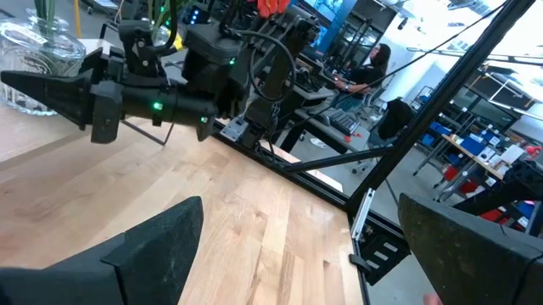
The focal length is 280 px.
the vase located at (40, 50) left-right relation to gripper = left
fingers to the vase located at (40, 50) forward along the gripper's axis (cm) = 17.8
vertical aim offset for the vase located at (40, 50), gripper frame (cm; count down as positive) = -6.1
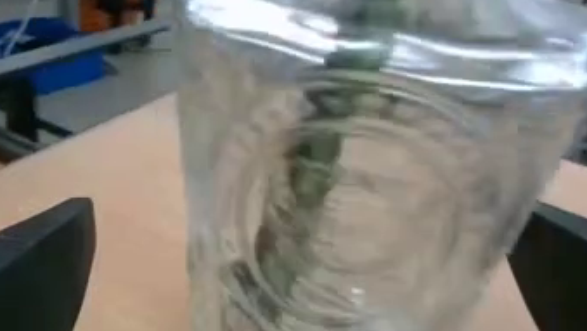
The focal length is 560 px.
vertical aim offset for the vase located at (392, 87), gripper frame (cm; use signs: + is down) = -3.7
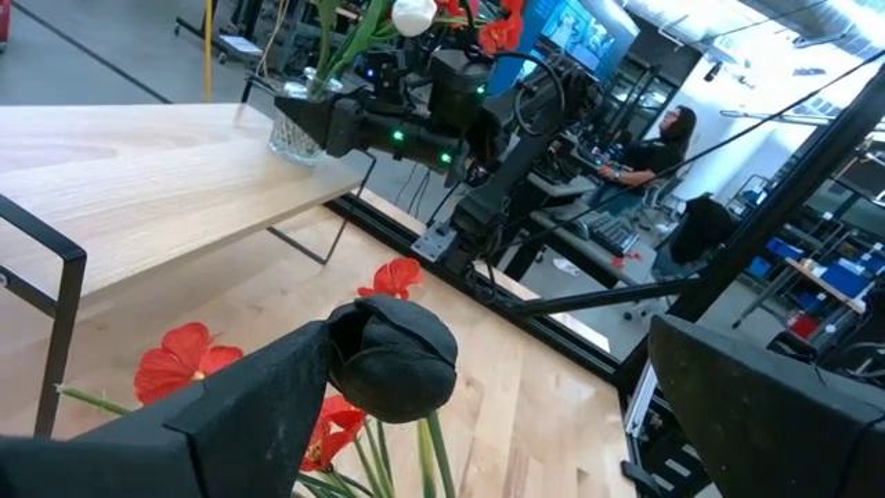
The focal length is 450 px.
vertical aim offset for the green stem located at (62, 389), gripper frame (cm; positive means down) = 10.9
